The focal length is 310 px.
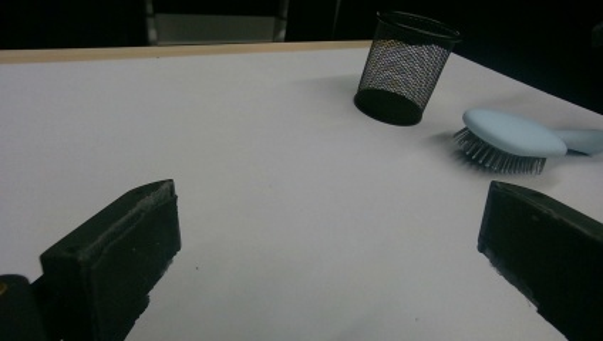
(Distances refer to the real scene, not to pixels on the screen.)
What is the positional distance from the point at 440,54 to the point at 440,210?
0.159 m

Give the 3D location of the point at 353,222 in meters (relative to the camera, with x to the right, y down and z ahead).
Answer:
(0.037, 0.037, 0.218)

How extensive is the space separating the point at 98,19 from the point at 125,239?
1.421 metres

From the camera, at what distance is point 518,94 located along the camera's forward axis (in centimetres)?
52.6

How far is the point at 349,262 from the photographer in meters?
0.191

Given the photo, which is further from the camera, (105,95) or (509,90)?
(509,90)

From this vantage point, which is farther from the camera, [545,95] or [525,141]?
[545,95]

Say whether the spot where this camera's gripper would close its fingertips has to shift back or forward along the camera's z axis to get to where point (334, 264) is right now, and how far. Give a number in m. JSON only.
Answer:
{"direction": "forward", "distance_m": 0.073}

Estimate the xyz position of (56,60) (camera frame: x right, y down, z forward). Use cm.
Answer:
(-27.7, -12.5, 34.6)

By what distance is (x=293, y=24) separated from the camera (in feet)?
7.213

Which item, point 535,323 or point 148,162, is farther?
point 148,162

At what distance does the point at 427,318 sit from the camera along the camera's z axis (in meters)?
0.170

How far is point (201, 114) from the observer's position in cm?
29.5

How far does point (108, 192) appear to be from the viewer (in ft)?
0.657

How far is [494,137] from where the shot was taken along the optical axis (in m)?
0.275

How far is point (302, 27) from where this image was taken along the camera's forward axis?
2.264m

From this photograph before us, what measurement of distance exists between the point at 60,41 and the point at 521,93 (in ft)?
4.736

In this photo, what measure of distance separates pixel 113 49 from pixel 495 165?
48.0 centimetres

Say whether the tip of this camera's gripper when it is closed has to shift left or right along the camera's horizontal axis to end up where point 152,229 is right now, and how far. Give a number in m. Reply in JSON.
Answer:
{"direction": "left", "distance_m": 0.045}

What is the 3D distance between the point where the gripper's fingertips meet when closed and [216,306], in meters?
0.090

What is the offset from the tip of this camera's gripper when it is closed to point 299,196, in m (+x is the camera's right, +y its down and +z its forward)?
(-0.011, 0.012, 0.115)

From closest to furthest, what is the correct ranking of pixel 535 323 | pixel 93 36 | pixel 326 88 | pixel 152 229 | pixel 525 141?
pixel 152 229, pixel 535 323, pixel 525 141, pixel 326 88, pixel 93 36

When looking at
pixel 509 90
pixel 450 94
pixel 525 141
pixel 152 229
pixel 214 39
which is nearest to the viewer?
pixel 152 229

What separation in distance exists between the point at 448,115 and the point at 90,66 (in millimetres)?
428

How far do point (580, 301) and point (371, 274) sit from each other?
0.423 feet

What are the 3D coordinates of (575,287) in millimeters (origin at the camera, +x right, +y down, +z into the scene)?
(58, 25, 64)

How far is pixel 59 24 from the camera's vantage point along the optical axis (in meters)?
1.089
